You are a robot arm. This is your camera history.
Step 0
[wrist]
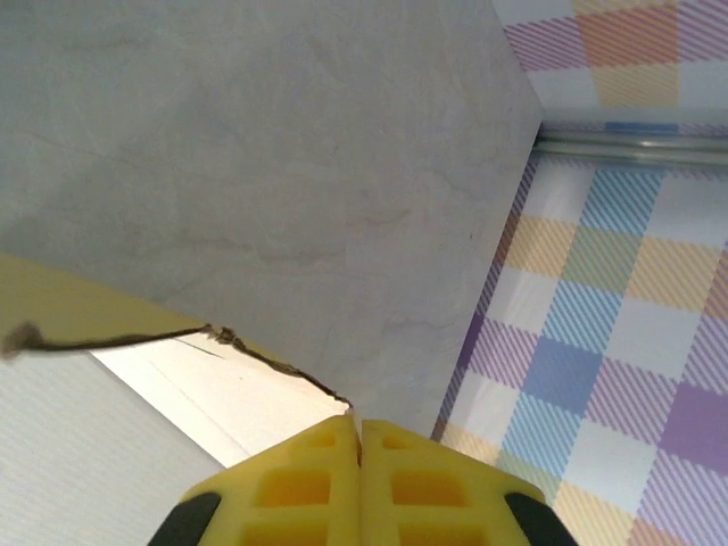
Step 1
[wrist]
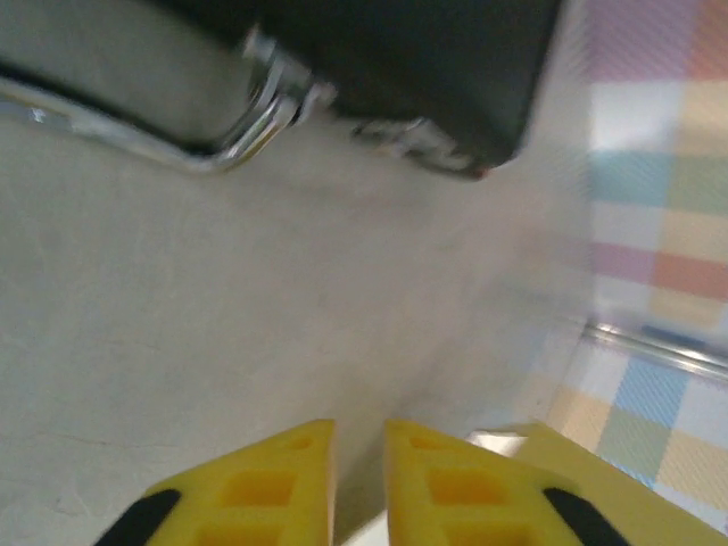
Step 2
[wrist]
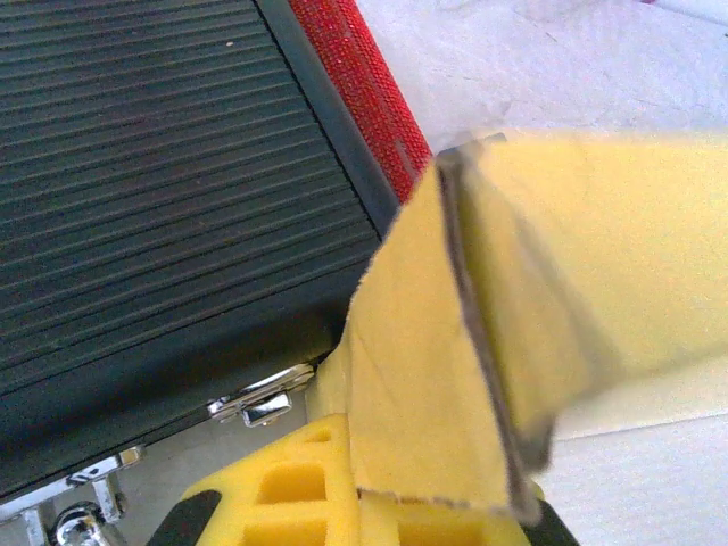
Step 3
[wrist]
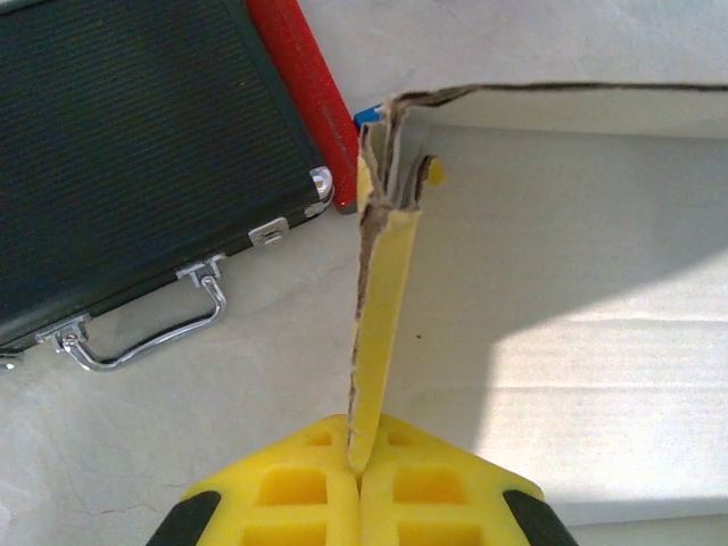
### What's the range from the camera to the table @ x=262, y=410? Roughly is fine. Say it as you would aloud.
thirty-two centimetres

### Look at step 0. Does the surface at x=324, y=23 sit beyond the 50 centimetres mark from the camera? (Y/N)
N

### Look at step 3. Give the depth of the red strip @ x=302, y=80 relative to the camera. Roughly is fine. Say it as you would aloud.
thirty-two centimetres

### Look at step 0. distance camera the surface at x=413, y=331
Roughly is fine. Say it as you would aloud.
fifty-two centimetres

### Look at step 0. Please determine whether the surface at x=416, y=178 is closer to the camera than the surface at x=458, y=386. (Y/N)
Y

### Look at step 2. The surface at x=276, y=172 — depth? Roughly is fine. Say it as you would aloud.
eleven centimetres

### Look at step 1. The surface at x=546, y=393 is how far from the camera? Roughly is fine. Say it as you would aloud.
sixty-seven centimetres

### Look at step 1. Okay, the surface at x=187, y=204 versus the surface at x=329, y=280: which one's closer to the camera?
the surface at x=187, y=204

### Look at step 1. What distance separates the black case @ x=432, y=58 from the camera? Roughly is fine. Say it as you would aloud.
twelve centimetres

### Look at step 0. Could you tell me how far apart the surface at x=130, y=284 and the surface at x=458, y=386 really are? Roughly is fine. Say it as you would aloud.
fifty-six centimetres

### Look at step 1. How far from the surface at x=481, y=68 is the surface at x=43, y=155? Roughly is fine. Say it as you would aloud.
thirteen centimetres

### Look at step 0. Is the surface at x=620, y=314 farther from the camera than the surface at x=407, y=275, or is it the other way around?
the surface at x=620, y=314

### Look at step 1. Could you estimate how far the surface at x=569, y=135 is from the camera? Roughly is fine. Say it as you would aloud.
forty-three centimetres

